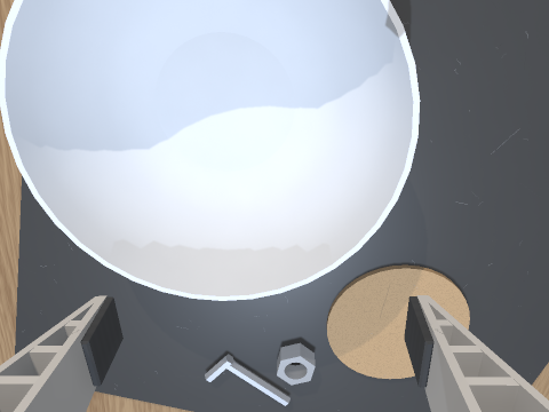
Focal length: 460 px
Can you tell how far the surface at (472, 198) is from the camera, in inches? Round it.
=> 11 in
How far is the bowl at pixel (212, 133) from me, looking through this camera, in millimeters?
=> 266 mm
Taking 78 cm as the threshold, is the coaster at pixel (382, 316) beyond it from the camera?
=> No
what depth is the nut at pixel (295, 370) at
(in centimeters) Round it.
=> 35 cm
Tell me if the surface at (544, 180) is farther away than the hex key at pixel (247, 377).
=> No
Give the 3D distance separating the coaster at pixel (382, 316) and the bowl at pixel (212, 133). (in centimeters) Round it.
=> 17 cm
